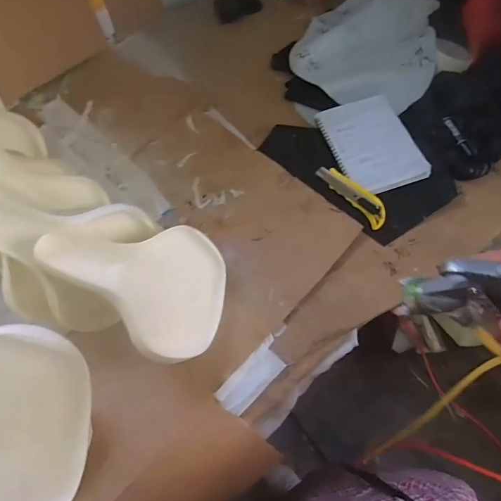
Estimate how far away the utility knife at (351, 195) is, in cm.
69.4
